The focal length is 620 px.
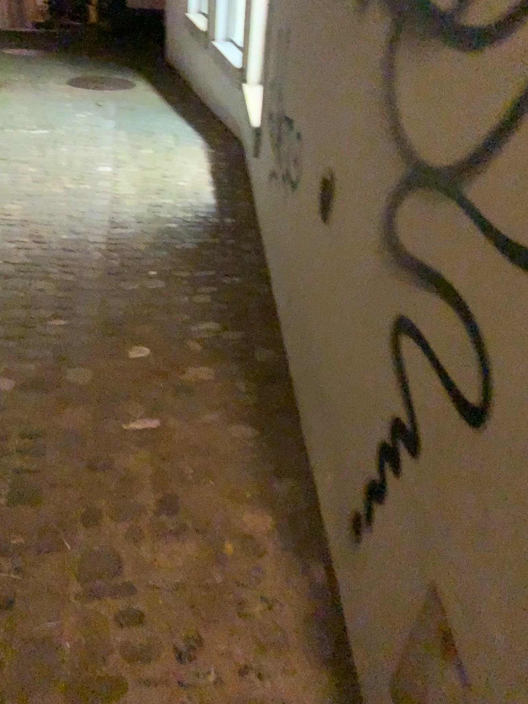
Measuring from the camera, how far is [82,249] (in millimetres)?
2908

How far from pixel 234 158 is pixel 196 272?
6.12ft

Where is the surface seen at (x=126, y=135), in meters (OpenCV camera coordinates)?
(-1.05, -1.65, 4.72)

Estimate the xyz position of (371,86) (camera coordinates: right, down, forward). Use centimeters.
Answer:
(22, -54, 126)

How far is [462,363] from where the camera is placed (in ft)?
2.55

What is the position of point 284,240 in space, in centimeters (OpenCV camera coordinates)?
(8, -46, 258)

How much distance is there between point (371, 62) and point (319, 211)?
1.94 feet

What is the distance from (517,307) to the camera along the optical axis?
0.69 m

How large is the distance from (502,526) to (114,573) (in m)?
0.98

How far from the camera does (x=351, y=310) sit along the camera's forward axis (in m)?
1.43

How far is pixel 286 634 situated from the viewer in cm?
130

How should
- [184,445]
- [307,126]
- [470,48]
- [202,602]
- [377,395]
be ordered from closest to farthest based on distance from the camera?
[470,48], [377,395], [202,602], [184,445], [307,126]

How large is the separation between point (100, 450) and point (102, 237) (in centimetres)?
158

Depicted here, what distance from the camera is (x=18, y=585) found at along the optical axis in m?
1.36

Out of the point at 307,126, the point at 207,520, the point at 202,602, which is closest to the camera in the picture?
the point at 202,602

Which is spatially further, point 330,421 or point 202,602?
point 330,421

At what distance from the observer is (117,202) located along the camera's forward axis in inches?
137

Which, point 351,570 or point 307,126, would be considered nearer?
point 351,570

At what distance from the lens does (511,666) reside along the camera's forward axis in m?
0.66

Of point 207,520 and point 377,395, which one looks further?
point 207,520

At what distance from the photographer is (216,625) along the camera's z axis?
130 centimetres

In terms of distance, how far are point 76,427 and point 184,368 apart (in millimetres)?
429

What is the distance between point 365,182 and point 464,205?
536 mm
